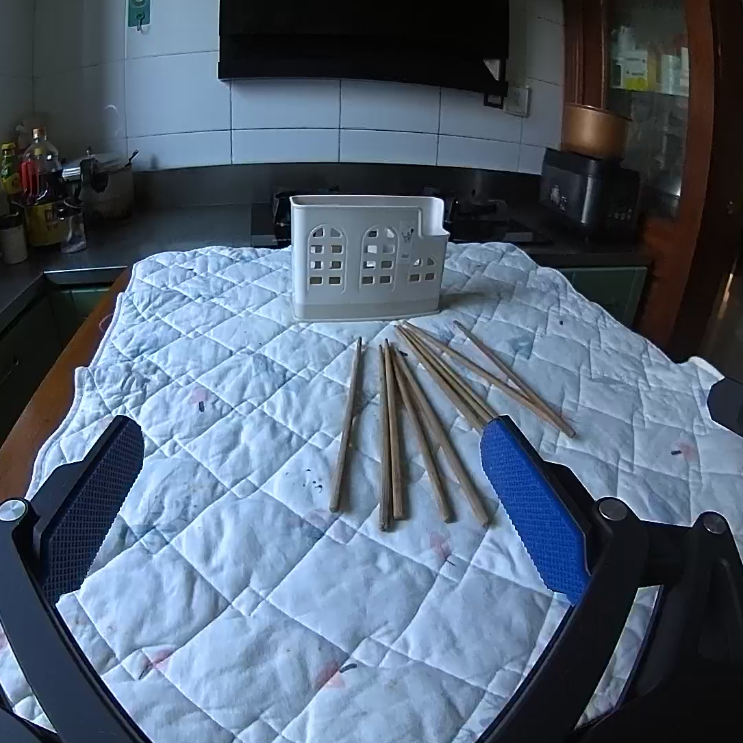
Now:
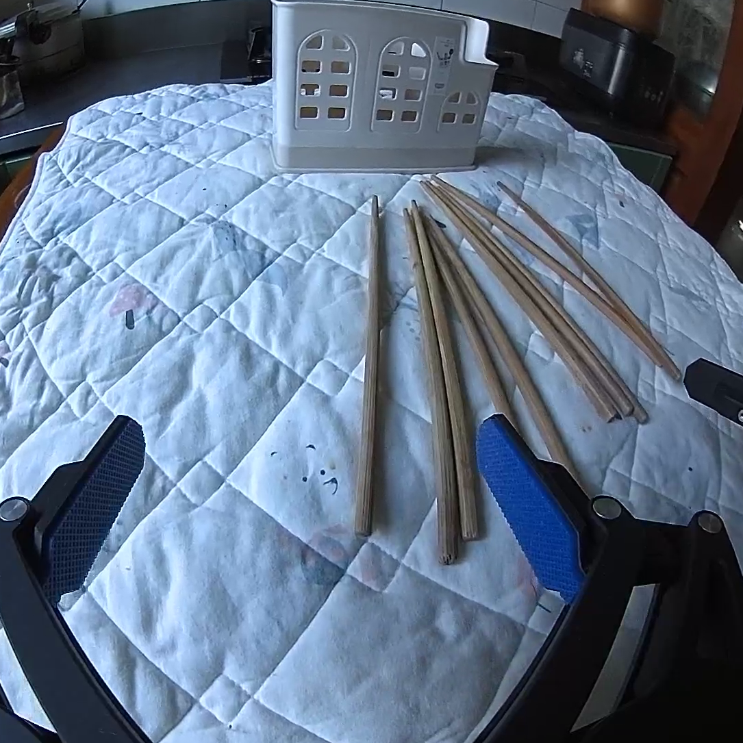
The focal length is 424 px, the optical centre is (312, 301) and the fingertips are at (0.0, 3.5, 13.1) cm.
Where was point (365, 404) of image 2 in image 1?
[340, 450]
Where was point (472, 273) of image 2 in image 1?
[419, 383]
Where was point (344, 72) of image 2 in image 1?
[338, 252]
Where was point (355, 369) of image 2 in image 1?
[337, 436]
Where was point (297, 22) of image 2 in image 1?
[307, 219]
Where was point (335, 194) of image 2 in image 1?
[334, 337]
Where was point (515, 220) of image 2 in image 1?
[461, 347]
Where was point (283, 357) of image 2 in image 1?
[295, 429]
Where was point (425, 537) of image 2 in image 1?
[372, 517]
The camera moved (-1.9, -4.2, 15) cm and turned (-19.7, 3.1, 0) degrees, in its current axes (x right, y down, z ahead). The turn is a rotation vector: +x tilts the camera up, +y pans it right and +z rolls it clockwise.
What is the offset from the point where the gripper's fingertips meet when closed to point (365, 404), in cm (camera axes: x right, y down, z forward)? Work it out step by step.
In image 1: (340, 450)
Lens distortion: too large to triangulate
Depth ≈ 18.2 cm
Right of the camera ≈ 2.3 cm
Down from the camera ≈ 4.6 cm
Offset = (right, down, depth) - fingertips = (2.3, 4.6, 18.2) - (0.0, 3.5, 13.1) = (2.3, 1.1, 5.1) cm
If I closed now, would that point be between the fingertips? no
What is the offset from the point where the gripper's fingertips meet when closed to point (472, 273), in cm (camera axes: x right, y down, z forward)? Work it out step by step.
In image 1: (419, 383)
Lens distortion: small
Without the rotation = (419, 383) rotated by (19.7, -3.1, 0) degrees = (394, 236)
Disparity in x = 394 - 472 = -78 px
Pixels from centre = 394 - 312 = 82 px
Depth = (focal length · move right - pixels from centre · move ahead) / disparity = (424 · (-1.9) - 82 · 15) / (-78) = (-805.6 - 1230) / (-78) = -2035.6 / (-78) = 26.1 cm
Right of the camera ≈ 10.4 cm
Down from the camera ≈ -1.8 cm
Offset = (right, down, depth) - fingertips = (10.4, -1.8, 26.1) - (0.0, 3.5, 13.1) = (10.4, -5.3, 13.0) cm
If I closed now, would that point be between the fingertips? no
